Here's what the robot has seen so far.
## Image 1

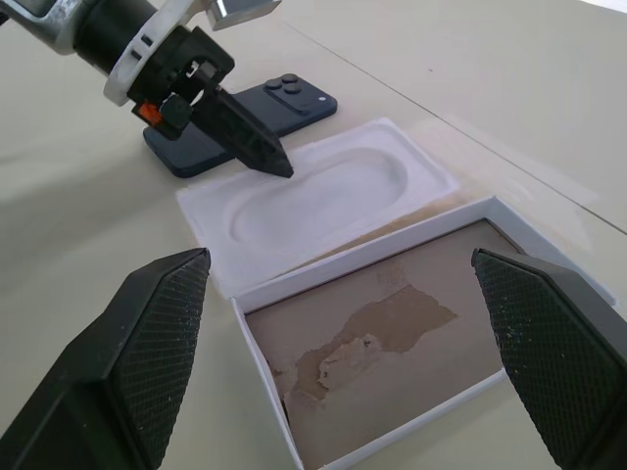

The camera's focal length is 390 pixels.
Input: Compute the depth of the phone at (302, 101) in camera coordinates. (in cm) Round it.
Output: approximately 34 centimeters
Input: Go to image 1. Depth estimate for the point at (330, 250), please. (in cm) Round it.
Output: approximately 24 centimeters
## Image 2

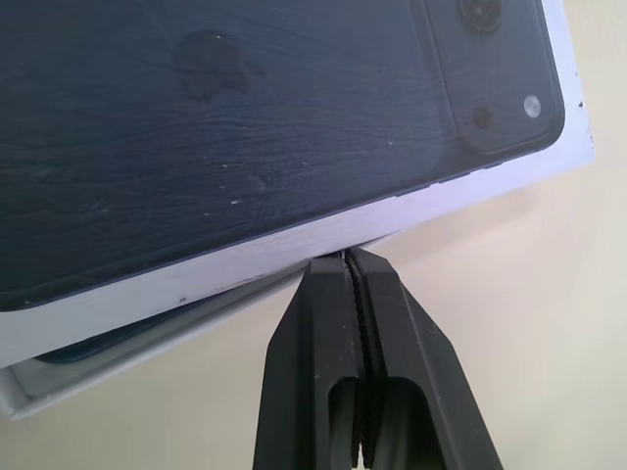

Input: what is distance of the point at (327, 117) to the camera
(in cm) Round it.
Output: approximately 9 centimeters
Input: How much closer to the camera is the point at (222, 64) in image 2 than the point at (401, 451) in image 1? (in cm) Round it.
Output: 8 centimeters
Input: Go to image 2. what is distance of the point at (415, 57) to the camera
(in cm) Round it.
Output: approximately 10 centimeters
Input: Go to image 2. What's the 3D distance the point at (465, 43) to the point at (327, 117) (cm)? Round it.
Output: approximately 5 centimeters
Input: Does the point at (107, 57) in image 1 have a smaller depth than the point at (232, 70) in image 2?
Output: no
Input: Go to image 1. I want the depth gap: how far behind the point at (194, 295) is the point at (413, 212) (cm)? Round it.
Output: approximately 17 centimeters
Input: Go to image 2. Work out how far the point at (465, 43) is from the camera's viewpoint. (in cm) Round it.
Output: approximately 11 centimeters
